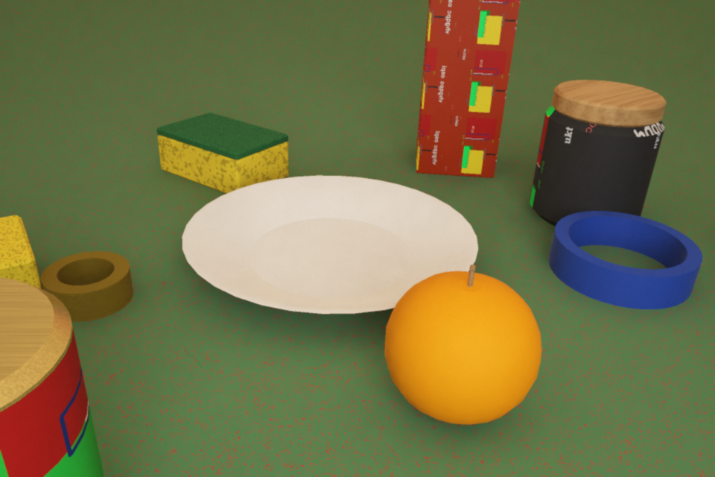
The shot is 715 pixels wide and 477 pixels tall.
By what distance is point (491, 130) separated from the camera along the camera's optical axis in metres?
0.561

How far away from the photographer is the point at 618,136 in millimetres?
443

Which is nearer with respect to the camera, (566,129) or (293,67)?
(566,129)

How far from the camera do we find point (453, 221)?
45.3 cm

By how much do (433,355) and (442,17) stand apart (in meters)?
0.344

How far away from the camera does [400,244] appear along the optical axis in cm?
45.2

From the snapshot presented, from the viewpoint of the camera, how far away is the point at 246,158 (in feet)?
1.683

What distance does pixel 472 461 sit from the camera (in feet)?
0.925

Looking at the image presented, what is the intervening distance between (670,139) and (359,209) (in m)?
0.417

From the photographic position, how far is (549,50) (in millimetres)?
1137

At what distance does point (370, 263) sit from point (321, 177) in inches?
4.48

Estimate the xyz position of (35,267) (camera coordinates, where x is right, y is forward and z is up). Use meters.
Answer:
(-0.181, 0.355, -0.017)

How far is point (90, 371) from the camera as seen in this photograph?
326 mm

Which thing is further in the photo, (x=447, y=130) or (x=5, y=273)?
(x=447, y=130)

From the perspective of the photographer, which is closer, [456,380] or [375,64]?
[456,380]

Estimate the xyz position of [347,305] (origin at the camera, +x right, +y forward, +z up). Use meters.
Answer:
(-0.006, 0.361, -0.039)

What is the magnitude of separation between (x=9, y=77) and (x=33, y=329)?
31.14 inches
